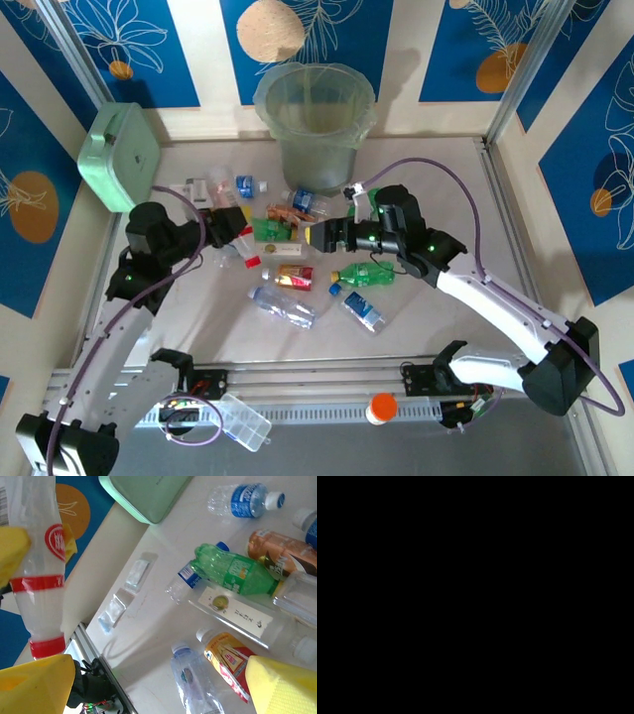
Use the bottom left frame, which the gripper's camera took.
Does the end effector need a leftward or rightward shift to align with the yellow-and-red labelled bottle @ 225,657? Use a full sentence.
Aligning the TCP with the yellow-and-red labelled bottle @ 225,657 requires a shift to the right.
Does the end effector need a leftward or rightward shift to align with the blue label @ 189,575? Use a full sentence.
Aligning the TCP with the blue label @ 189,575 requires a shift to the right.
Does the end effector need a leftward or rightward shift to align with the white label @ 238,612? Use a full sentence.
Aligning the TCP with the white label @ 238,612 requires a shift to the right.
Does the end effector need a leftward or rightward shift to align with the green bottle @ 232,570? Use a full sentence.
Aligning the TCP with the green bottle @ 232,570 requires a shift to the right.
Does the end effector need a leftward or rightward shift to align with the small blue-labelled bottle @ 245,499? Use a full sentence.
Aligning the TCP with the small blue-labelled bottle @ 245,499 requires a shift to the right.
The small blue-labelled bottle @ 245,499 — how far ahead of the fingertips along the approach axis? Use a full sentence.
Looking down the gripper's axis, the fingertips are behind the small blue-labelled bottle @ 245,499 by 35.4 centimeters.
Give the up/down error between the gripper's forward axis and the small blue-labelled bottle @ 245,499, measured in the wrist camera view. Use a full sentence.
Aligning the fingers with the small blue-labelled bottle @ 245,499, as seen in the wrist camera, takes a vertical move of 6.9 centimeters up.
